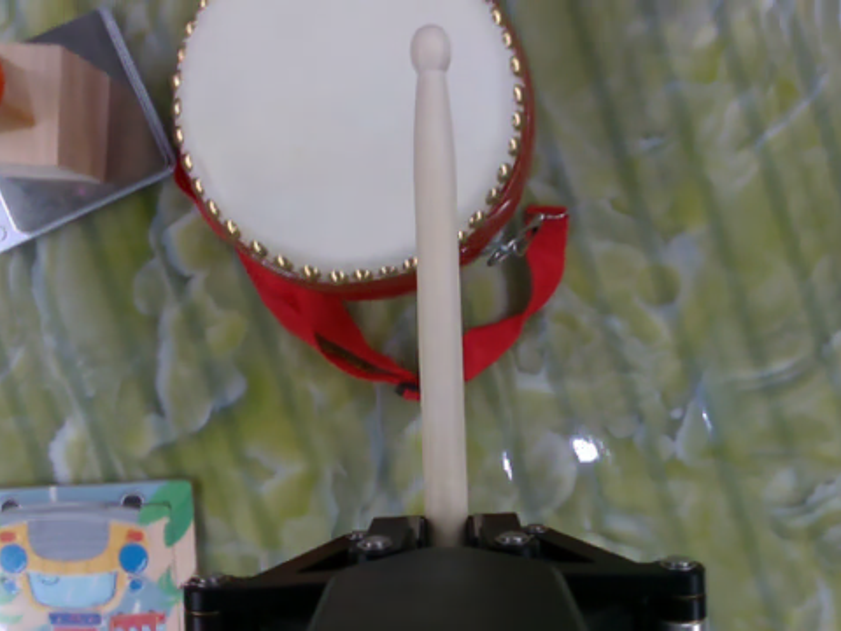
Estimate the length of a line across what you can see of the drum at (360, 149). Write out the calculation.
Actual size ≈ 16.7 cm
Endpoints: (179, 149), (530, 149)
Size in the image = 530 − 179 = 351 px
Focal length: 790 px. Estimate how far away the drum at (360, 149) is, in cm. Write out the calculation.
Distance = focal length × actual size ÷ size in the image = 790 × 16.7 ÷ 351 = 37.6 cm
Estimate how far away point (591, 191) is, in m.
0.481
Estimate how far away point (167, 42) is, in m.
0.478
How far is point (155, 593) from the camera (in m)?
0.493
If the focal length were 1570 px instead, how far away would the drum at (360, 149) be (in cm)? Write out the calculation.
Distance = focal length × actual size ÷ size in the image = 1570 × 16.7 ÷ 351 = 74.7 cm
